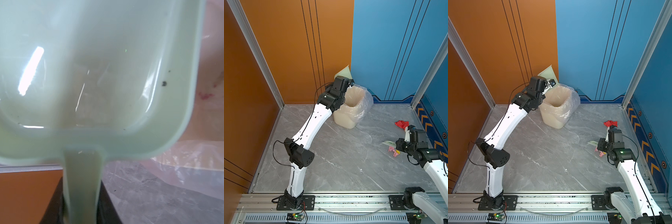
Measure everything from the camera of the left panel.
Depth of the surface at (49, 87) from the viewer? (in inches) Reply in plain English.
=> The camera sees the surface at (49, 87) at a depth of 3.1in.
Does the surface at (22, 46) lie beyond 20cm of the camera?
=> no
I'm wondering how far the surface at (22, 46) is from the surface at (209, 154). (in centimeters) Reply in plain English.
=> From the surface at (209, 154) to the surface at (22, 46) it is 16.7cm.
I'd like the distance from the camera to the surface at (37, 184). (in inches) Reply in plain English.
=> Relative to the camera, the surface at (37, 184) sits at a depth of 19.9in.
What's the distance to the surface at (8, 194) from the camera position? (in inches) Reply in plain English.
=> The z-distance from the camera to the surface at (8, 194) is 16.7in.
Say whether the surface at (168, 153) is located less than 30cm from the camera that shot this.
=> yes
